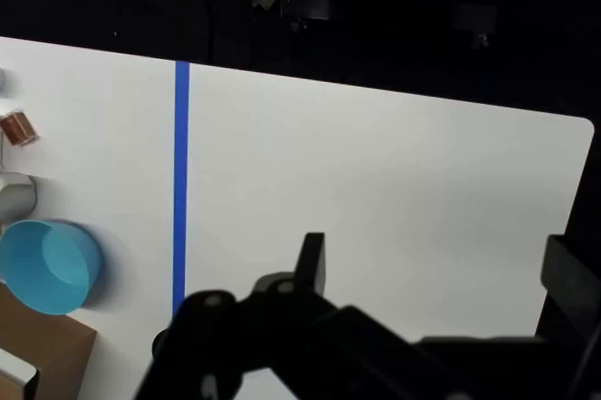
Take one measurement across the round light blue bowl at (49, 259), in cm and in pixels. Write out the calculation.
Actual size ≈ 16.9 cm
Edge pixels: (25, 304), (66, 222)
Size in pixels = √((66 - 25)² + (304 - 222)²) = 92 px
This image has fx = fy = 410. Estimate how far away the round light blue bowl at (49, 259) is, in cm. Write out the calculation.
Depth = focal length · actual size / size in pixels = 410 · 16.9 / 92 = 75.3 cm
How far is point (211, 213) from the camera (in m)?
0.69
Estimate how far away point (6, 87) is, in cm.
69.6
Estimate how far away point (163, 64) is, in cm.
63.8
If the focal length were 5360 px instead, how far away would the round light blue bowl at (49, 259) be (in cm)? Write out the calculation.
Depth = focal length · actual size / size in pixels = 5360 · 16.9 / 92 = 984.6 cm
